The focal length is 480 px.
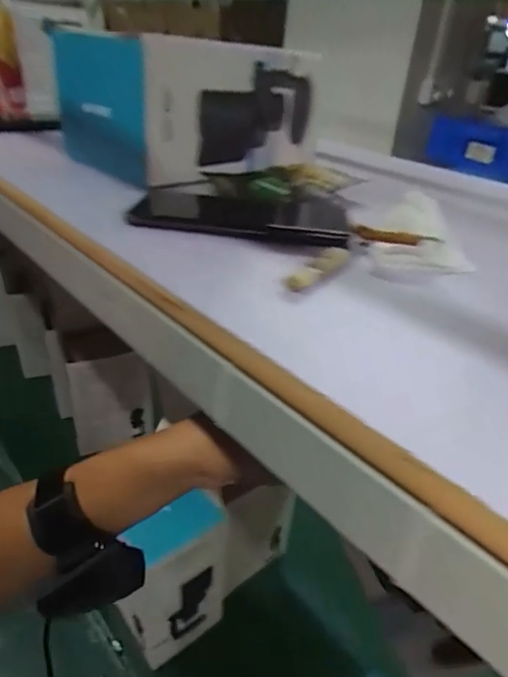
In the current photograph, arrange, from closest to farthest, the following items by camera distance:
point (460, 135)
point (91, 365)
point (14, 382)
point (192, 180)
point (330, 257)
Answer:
point (330, 257) < point (192, 180) < point (91, 365) < point (14, 382) < point (460, 135)

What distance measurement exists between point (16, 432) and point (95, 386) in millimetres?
311

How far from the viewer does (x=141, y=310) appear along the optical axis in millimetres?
284

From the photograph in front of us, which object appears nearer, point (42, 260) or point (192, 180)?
point (42, 260)

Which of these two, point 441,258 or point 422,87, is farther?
point 422,87

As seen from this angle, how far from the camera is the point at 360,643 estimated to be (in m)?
0.69

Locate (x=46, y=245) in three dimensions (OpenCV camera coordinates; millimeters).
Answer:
(-159, -71, 366)

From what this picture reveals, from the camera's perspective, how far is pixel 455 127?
1.51 metres

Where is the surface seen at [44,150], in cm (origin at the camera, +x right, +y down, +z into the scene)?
(-22.4, -20.2, 51.2)

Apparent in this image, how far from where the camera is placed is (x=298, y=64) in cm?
47.0

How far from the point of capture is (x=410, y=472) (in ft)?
0.54

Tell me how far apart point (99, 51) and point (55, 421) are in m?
0.73

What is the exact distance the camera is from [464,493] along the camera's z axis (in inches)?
5.92

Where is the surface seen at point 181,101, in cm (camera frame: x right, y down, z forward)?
(-6.1, -19.8, 39.9)

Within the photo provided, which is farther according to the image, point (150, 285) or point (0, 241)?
point (0, 241)

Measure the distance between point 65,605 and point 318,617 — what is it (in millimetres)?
528

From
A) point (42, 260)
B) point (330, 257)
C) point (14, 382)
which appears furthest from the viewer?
point (14, 382)

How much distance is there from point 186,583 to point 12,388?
0.71 metres

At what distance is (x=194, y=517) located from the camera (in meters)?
0.57

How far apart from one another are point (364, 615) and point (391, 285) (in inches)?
24.27

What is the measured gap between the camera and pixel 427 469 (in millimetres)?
159

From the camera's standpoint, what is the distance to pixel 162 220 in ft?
1.07

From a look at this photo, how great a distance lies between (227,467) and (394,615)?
8.36 inches
